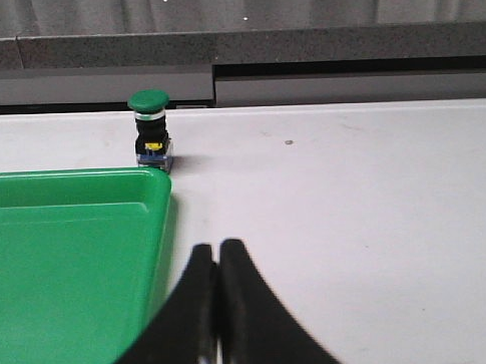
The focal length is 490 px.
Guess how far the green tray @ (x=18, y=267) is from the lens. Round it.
38 centimetres

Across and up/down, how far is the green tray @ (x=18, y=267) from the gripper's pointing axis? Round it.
15 centimetres left and 15 centimetres down

